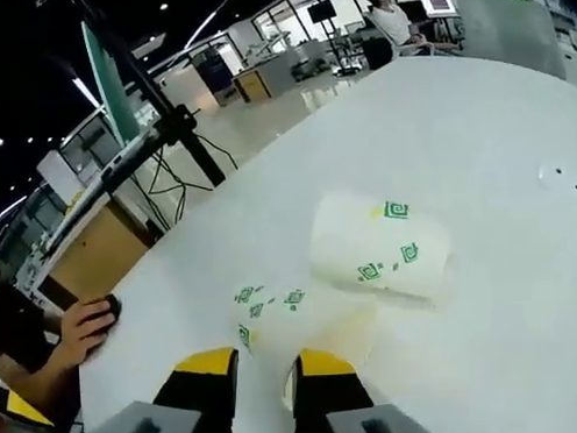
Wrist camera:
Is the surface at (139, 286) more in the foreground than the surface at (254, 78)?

Yes.

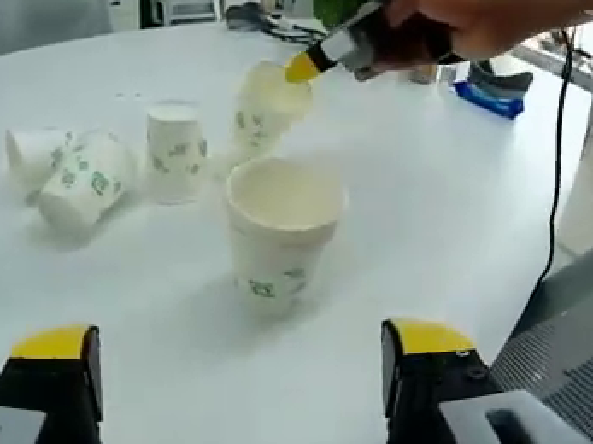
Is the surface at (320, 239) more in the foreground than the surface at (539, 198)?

Yes.

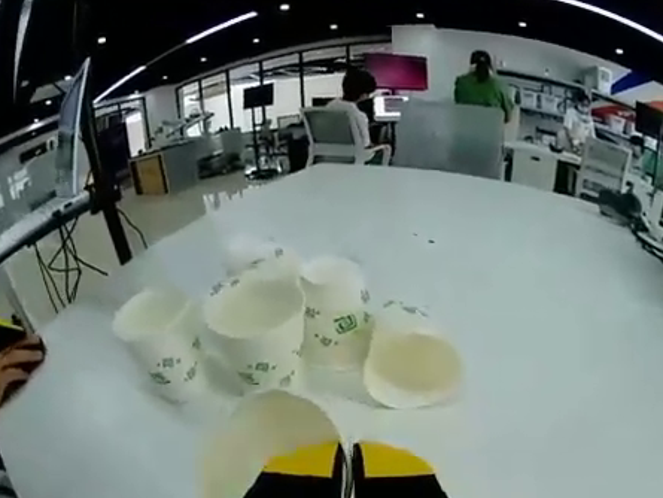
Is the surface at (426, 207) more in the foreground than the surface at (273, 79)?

Yes.

